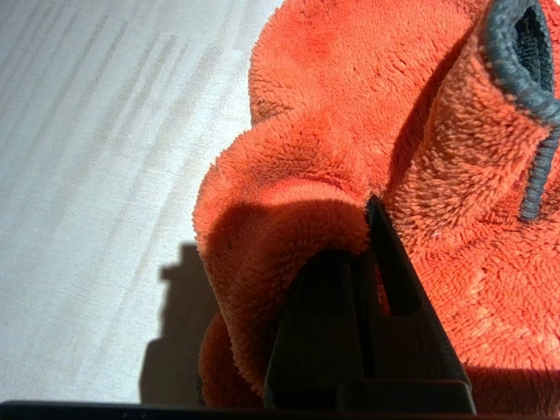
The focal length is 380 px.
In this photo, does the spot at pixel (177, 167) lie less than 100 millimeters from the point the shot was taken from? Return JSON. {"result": false}
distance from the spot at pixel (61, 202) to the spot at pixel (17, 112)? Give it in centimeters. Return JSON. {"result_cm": 5.0}
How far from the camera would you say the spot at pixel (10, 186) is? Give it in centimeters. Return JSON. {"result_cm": 17.6}
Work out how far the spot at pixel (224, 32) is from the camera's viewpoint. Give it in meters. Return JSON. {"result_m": 0.178}
